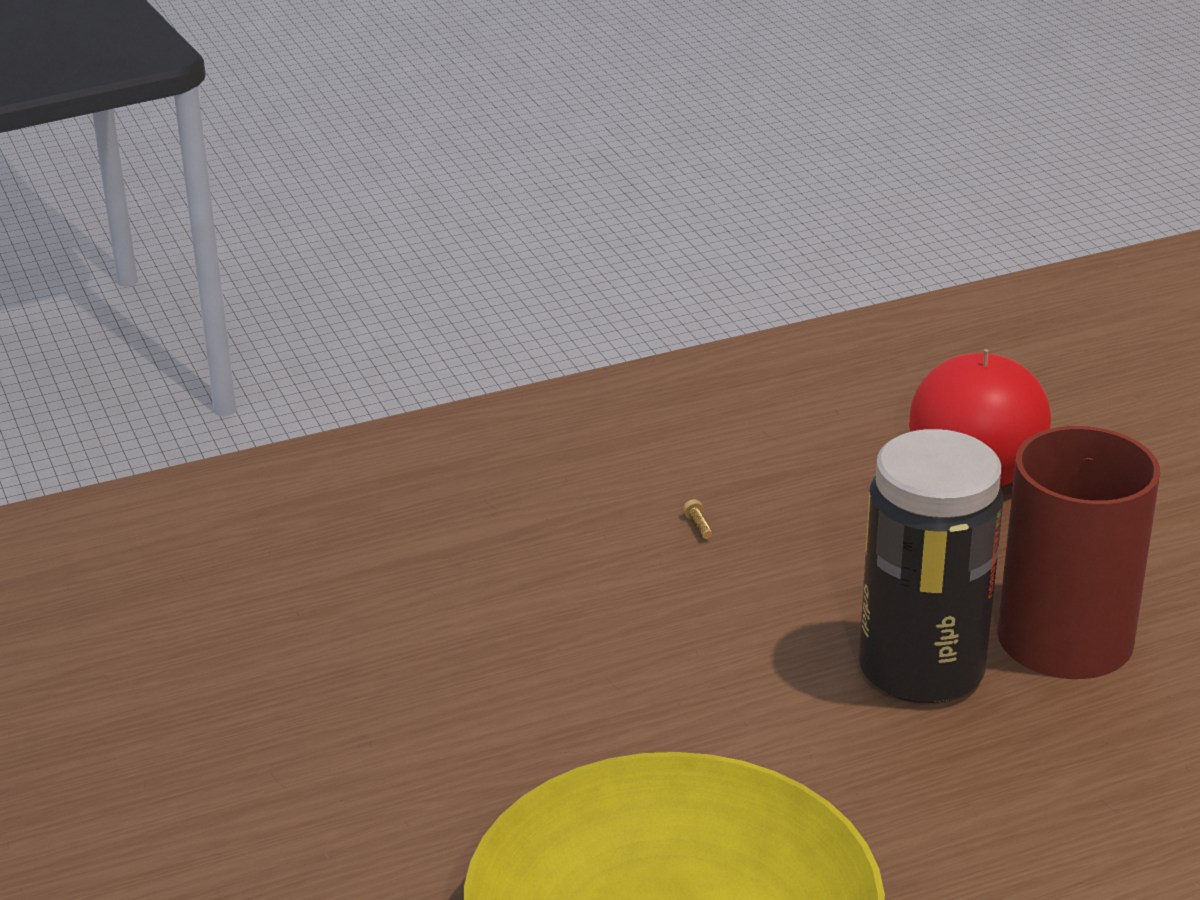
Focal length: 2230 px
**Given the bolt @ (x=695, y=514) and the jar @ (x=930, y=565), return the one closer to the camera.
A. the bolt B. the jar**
B

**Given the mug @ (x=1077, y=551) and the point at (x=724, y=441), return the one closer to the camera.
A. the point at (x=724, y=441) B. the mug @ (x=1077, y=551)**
B

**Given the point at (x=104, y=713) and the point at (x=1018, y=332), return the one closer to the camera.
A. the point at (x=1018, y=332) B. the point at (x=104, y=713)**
B

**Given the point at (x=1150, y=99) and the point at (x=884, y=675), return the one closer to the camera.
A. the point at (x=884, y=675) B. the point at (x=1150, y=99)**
A

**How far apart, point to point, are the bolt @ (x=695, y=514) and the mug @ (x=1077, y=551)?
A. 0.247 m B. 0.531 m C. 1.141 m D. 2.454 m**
A

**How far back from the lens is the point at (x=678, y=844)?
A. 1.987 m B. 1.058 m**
B

